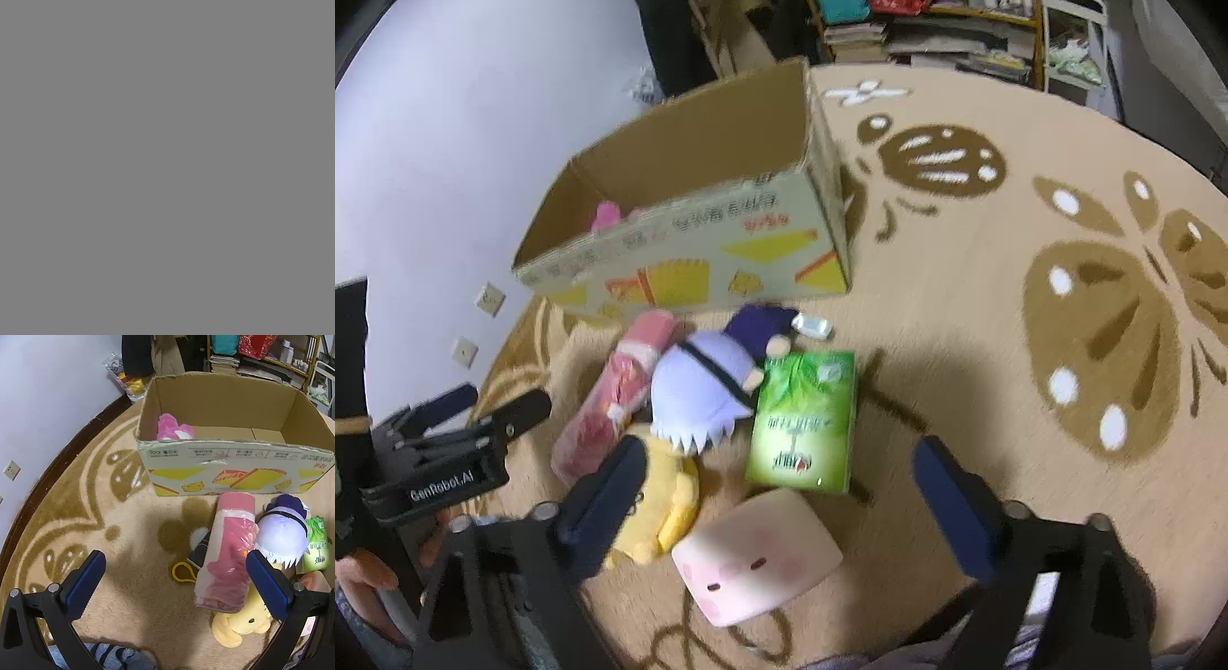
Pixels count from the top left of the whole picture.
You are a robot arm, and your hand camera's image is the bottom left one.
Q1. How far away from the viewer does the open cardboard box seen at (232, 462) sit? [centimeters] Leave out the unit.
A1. 15.2

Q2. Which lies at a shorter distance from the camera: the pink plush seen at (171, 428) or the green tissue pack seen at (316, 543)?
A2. green tissue pack

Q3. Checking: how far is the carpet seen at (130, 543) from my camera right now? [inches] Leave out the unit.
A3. 8.0

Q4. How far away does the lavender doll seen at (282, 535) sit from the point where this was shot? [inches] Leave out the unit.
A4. 5.6

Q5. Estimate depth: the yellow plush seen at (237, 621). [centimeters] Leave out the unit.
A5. 12.3

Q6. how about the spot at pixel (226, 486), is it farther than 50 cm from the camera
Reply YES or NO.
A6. NO

